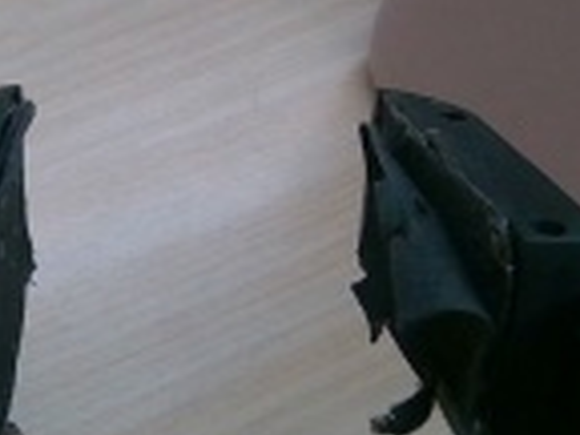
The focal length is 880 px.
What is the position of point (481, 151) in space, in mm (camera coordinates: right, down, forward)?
(19, -7, 94)

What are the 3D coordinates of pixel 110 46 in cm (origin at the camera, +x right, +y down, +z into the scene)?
(-4.2, -4.0, 19.9)

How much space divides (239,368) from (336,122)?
0.214 feet

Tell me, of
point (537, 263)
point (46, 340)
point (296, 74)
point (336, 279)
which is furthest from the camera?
point (296, 74)

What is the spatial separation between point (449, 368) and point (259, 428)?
8.2 cm

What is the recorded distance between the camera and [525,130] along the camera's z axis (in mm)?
172

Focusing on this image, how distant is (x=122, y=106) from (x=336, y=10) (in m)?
0.065

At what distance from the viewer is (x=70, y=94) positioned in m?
0.188

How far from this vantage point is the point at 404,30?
19.3cm

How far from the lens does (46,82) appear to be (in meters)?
0.188

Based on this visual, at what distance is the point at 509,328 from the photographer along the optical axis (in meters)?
0.081

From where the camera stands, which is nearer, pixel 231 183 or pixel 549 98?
pixel 549 98

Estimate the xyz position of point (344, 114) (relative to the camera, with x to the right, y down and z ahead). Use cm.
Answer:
(1.2, -2.4, 20.6)

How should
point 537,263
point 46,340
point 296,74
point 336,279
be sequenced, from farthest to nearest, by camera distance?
point 296,74 > point 336,279 > point 46,340 > point 537,263

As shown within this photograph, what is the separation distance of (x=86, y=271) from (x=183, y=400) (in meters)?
0.030

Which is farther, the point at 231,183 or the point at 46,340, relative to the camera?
the point at 231,183

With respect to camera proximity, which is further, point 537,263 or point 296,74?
point 296,74

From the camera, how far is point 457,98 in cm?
18.6

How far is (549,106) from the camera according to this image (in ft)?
0.534

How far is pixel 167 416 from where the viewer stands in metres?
0.158

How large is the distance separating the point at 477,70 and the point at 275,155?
0.045 metres

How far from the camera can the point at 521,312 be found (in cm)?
8.0
